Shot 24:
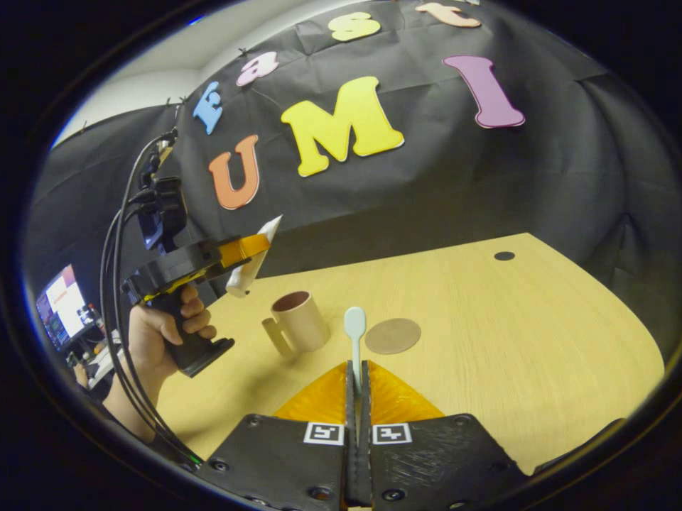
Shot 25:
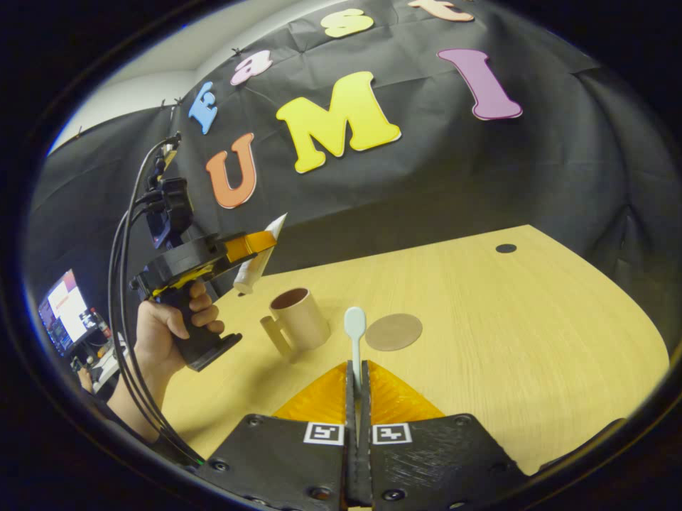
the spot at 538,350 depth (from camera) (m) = 0.16
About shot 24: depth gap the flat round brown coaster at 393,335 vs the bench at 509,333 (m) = 0.09
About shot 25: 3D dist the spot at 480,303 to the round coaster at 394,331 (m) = 0.14
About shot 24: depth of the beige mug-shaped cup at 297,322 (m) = 0.32
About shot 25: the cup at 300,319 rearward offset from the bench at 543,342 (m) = 0.14
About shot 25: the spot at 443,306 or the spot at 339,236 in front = spot at 443,306
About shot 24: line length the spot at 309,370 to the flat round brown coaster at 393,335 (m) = 0.14
